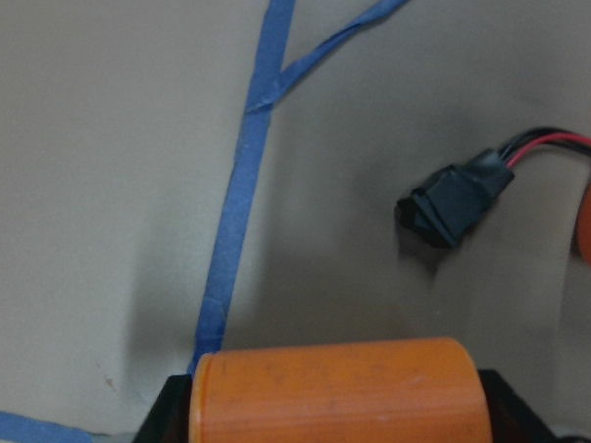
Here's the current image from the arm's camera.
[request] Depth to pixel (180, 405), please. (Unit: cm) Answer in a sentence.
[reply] In camera coordinates, pixel (180, 405) has a depth of 13 cm.
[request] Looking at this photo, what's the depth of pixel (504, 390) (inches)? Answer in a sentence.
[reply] Looking through the camera, pixel (504, 390) is about 5 in away.
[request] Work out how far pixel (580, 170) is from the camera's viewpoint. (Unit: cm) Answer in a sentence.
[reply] Seen from the camera, pixel (580, 170) lies at a depth of 17 cm.
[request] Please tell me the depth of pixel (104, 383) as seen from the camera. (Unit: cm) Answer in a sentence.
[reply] Pixel (104, 383) sits 16 cm from the camera.
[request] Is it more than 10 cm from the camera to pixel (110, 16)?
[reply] yes
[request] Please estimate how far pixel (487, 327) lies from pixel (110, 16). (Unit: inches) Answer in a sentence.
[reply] Going straight from pixel (487, 327) to pixel (110, 16) covers 7 in.
